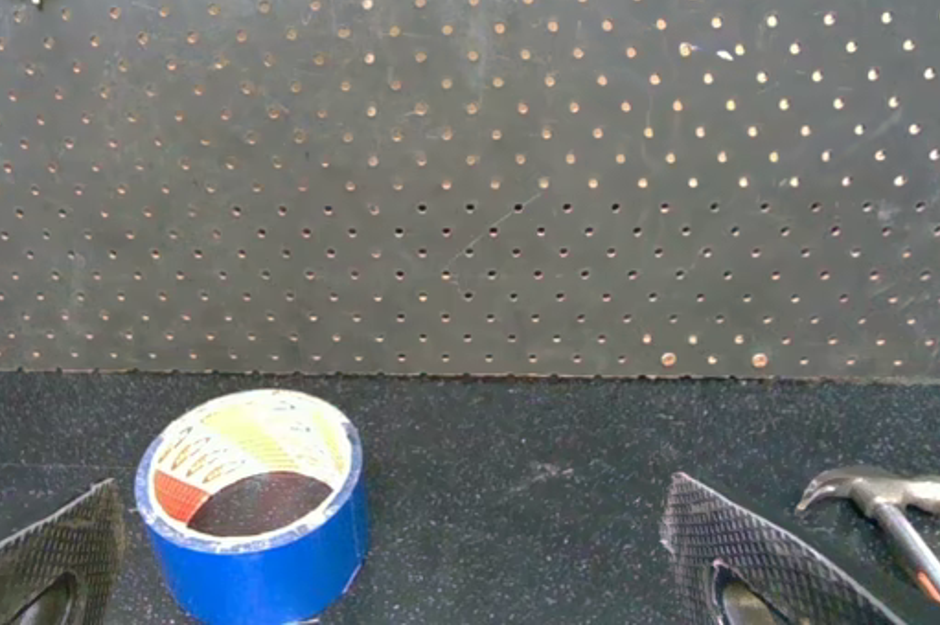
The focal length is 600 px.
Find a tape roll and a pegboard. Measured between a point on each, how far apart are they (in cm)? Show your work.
Tape roll: at (247, 477), depth ≈ 30.3 cm
Pegboard: at (563, 168), depth ≈ 31.6 cm
Difference in the image plane ≈ 22.8 cm
Depth difference = 31.6 - 30.3 = 1.3 cm
Total distance = √(difference in the image plane² + depth difference²) = √(22.8² + 1.3²) = 22.8 cm
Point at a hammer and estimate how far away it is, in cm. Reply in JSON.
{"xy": [882, 489], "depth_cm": 26.1}
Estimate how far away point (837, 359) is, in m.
0.343
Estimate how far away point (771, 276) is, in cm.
32.9
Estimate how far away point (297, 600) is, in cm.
23.0
